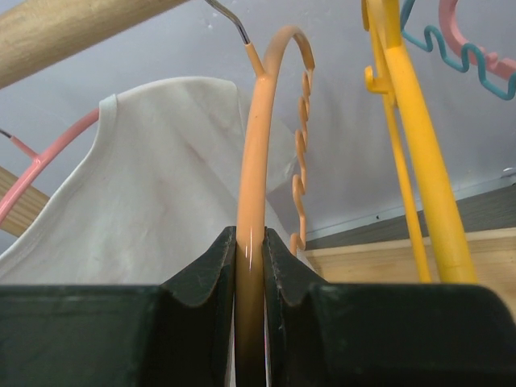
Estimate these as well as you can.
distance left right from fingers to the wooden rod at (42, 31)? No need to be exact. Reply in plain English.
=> The horizontal offset in the image from the tool tip to the wooden rod at (42, 31) is 0.10m to the left.
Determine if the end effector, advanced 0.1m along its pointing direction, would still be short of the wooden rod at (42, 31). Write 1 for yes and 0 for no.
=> 0
